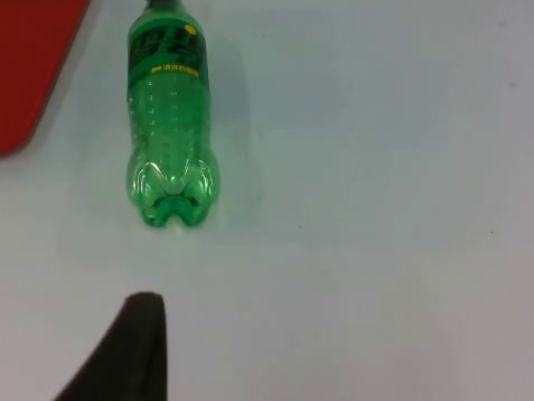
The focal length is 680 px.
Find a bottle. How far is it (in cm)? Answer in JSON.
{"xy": [172, 174], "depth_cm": 43.9}
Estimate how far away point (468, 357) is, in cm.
40.0
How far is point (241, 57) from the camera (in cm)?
57.3
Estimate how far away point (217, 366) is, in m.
0.40
